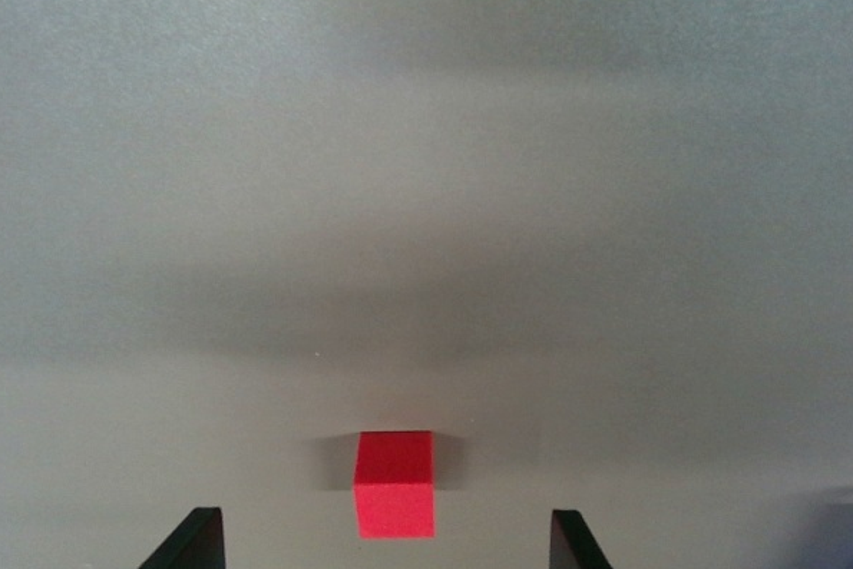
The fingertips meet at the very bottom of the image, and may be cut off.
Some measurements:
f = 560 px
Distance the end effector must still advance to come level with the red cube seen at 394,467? About 7.8 centimetres along the axis.
